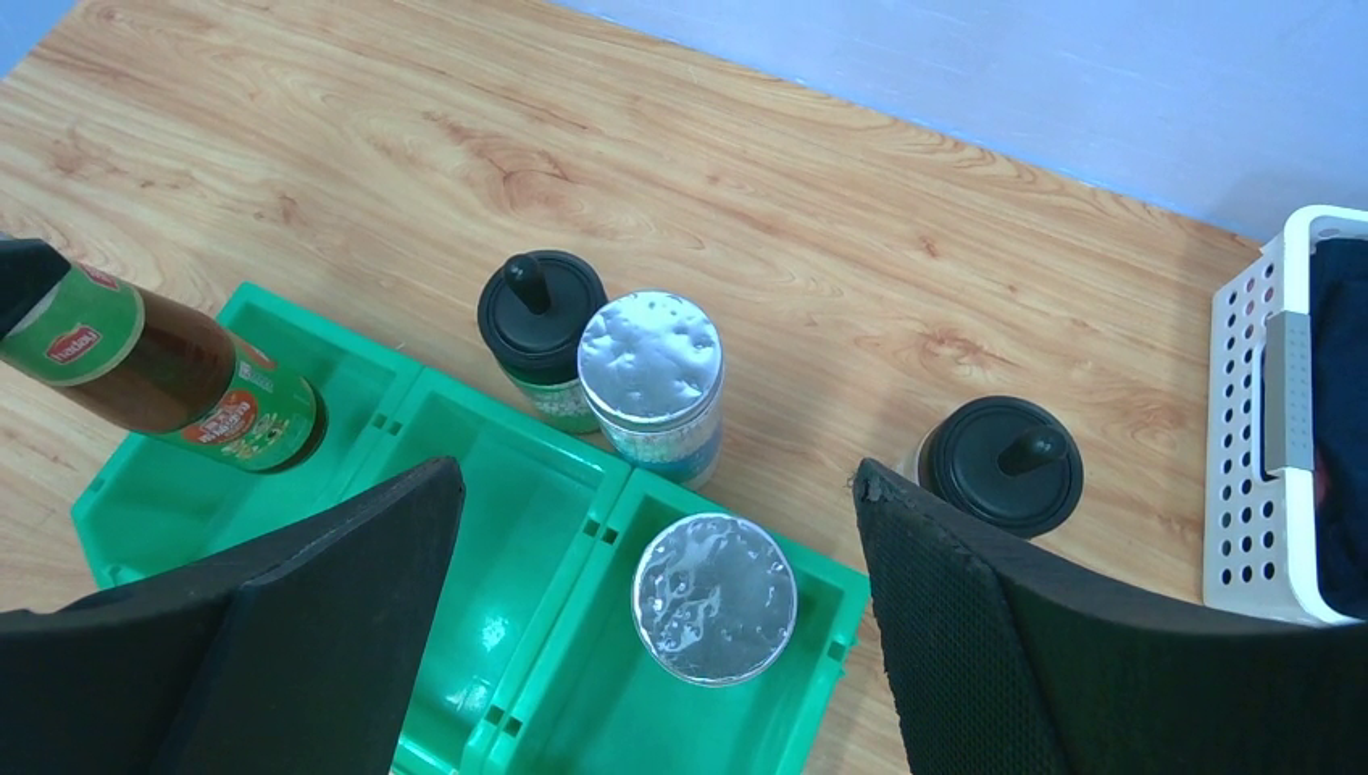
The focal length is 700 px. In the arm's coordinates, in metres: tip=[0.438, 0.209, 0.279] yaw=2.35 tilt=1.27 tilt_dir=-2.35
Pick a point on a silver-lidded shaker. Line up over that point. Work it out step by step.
Silver-lidded shaker: at (715, 588)
Going straight down, the gripper lands at: (674, 554)
Gap right in the picture ≈ 0.014 m
Gap up in the picture ≈ -0.012 m
Picture right, in the arm's axes = (cos(yaw), sin(yaw)) = (cos(2.35), sin(2.35)) = (-0.703, 0.711)
Picture up, in the arm's axes = (-sin(yaw), cos(yaw)) = (-0.711, -0.703)
Move = gap right × picture right + gap up × picture up = 0.014 × (-0.703, 0.711) + (-0.012) × (-0.711, -0.703) = (-0.001, 0.018) m
New position = tip + move = (0.438, 0.209) + (-0.001, 0.018) = (0.437, 0.227) m
Length of the move = √((-0.001)² + 0.018²) = 0.018 m
Lined up before moving (within 0.02 m)? 0.018 < 0.02, so yes
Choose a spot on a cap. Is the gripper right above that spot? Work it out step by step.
Cap: at (999, 467)
Going straight down, the gripper lands at: (674, 554)
Gap right in the picture ≈ 0.133 m
Gap up in the picture ≈ 0.042 m
Picture right, in the arm's axes = (cos(yaw), sin(yaw)) = (cos(2.35), sin(2.35)) = (-0.703, 0.711)
Picture up, in the arm's axes = (-sin(yaw), cos(yaw)) = (-0.711, -0.703)
Move = gap right × picture right + gap up × picture up = 0.133 × (-0.703, 0.711) + 0.042 × (-0.711, -0.703) = (-0.123, 0.065) m
New position = tip + move = (0.438, 0.209) + (-0.123, 0.065) = (0.315, 0.274) m
Length of the move = √((-0.123)² + 0.065²) = 0.139 m
Lined up (within 0.02 m)? 0.139 ≥ 0.02, so no
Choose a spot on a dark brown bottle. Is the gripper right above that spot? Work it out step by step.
Dark brown bottle: at (112, 343)
Going straight down, the gripper lands at: (674, 554)
Gap right in the picture ≈ -0.184 m
Gap up in the picture ≈ 0.060 m
Picture right, in the arm's axes = (cos(yaw), sin(yaw)) = (cos(2.35), sin(2.35)) = (-0.703, 0.711)
Picture up, in the arm's axes = (-sin(yaw), cos(yaw)) = (-0.711, -0.703)
Move = gap right × picture right + gap up × picture up = -0.184 × (-0.703, 0.711) + 0.060 × (-0.711, -0.703) = (0.087, -0.173) m
New position = tip + move = (0.438, 0.209) + (0.087, -0.173) = (0.525, 0.036) m
Length of the move = √(0.087² + (-0.173)²) = 0.194 m
Lined up (within 0.02 m)? 0.194 ≥ 0.02, so no
